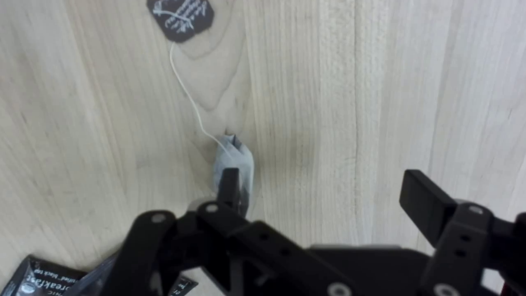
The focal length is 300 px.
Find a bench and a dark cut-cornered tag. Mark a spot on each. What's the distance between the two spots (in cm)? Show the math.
Bench: at (349, 107), depth ≈ 19.3 cm
Dark cut-cornered tag: at (183, 19), depth ≈ 15.4 cm
Difference across the image ≈ 10.4 cm
Depth difference = 19.3 - 15.4 = 3.9 cm
Total distance = sqrt(difference across the image^2 + depth difference^2) = sqrt(10.4^2 + 3.9^2) = 11.1 cm
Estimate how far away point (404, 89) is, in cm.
19.5
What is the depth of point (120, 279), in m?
0.081
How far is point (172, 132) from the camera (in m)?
0.176
